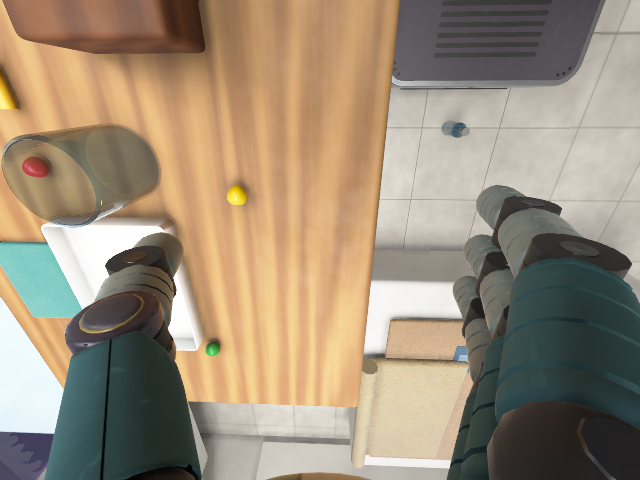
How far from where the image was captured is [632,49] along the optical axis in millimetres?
941

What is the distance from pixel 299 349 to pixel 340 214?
25.8 centimetres

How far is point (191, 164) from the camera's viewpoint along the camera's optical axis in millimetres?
329

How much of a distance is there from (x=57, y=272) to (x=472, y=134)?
129.6cm

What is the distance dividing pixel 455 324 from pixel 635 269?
3.367 feet

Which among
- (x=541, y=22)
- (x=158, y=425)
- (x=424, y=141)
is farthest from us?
(x=424, y=141)

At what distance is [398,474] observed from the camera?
189.0cm

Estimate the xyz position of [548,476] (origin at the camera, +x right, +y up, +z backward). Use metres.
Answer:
(0.037, -0.038, -0.043)

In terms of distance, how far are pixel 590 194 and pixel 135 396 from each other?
5.454 feet

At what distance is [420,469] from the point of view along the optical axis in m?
1.916

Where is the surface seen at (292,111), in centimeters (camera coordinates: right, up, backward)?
(-3.0, 14.1, -29.8)

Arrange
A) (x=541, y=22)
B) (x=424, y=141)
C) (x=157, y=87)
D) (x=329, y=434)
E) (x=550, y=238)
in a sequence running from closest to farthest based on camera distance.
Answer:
(x=550, y=238)
(x=157, y=87)
(x=541, y=22)
(x=424, y=141)
(x=329, y=434)

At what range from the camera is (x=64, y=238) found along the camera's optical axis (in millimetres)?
372

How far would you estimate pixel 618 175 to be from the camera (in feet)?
3.726

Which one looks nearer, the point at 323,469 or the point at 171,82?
the point at 171,82

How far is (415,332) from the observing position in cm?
116.8

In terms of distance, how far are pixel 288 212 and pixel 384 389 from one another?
49.53 inches

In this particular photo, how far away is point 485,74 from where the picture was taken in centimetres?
75.7

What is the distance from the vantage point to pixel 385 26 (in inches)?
10.29

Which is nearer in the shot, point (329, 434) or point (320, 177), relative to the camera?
point (320, 177)

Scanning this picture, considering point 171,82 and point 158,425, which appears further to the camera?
point 171,82

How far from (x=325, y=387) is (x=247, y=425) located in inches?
79.66

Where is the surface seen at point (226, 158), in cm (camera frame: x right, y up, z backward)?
(-11.2, 9.7, -32.4)
